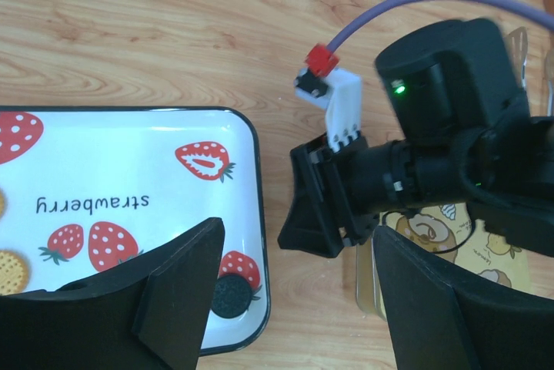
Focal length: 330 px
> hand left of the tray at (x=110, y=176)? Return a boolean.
False
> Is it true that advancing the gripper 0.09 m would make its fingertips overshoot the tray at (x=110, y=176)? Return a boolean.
False
